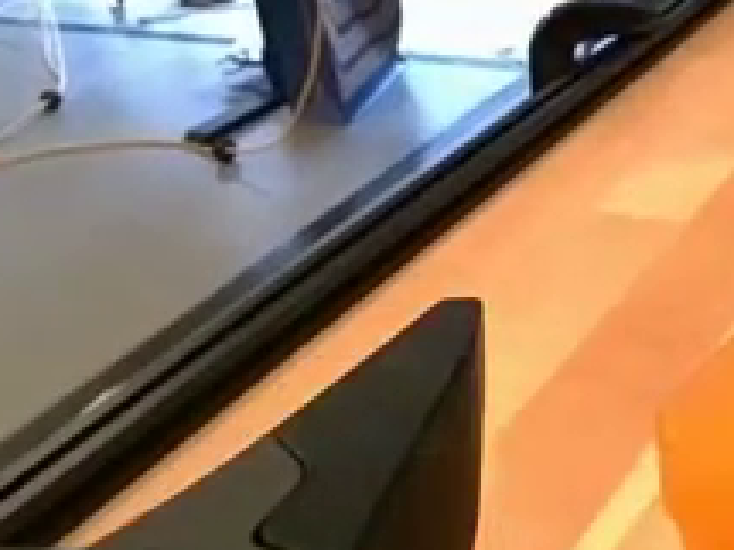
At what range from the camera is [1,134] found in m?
3.313

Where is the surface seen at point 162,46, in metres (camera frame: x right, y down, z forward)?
(-0.679, -0.783, 3.838)

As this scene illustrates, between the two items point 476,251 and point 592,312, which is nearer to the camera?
point 592,312

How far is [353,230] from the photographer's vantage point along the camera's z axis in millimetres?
485

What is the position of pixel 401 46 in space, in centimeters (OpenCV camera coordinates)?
(11.4, -70.4, 337.1)

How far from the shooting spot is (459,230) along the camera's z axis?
0.507 meters

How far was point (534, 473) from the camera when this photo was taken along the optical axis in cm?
35.5

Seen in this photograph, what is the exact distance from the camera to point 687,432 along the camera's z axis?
263mm

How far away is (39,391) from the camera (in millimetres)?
2108

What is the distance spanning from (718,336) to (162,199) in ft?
8.032

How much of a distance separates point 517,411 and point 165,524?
0.325 metres

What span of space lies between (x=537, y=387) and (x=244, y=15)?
3.704 m

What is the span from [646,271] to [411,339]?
367mm

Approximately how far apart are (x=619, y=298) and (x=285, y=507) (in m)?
0.379

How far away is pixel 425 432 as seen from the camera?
0.257ft

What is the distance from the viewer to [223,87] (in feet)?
10.995

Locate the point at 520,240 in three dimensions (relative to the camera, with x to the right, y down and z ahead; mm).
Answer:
(70, -15, 490)

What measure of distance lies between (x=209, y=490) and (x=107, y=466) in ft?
1.075

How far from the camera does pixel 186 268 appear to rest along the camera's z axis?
2.430m
